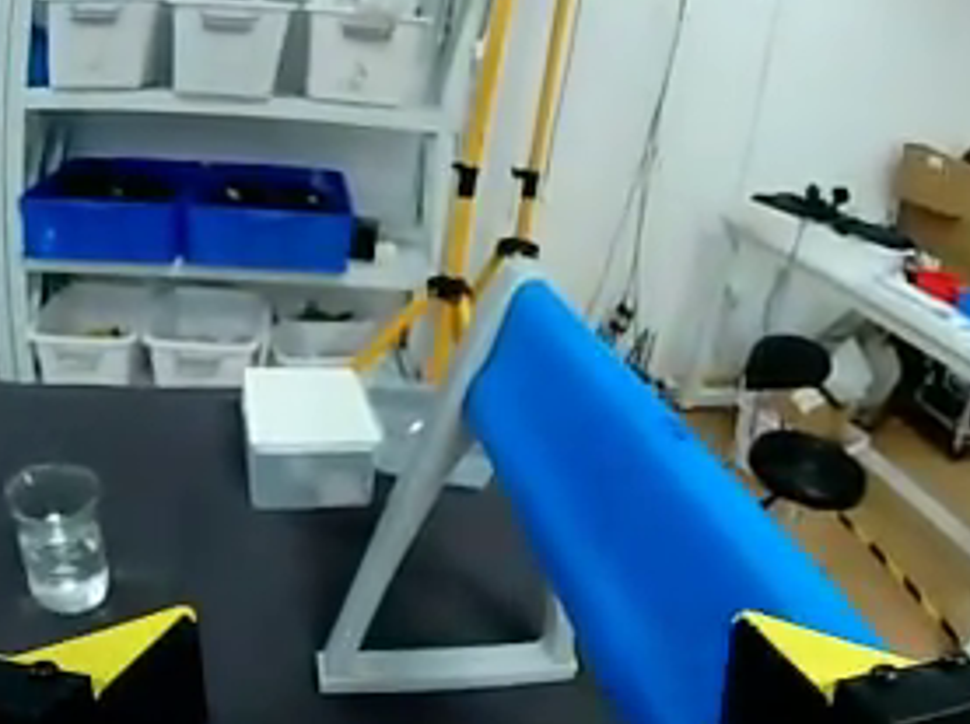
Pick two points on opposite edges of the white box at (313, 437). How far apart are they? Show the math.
True size ≈ 10.7 cm
Edge pixels: (246, 437), (383, 437)
Size in the image = 383 - 246 = 137 px
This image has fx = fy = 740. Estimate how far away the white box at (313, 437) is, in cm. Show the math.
Depth = focal length · true size / size in the image = 740 · 10.7 / 137 = 57.8 cm
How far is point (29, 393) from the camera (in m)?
0.662
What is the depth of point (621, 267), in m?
2.691
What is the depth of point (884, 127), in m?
2.768
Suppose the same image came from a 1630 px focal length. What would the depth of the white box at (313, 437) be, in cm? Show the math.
Depth = focal length · true size / size in the image = 1630 · 10.7 / 137 = 127.3 cm
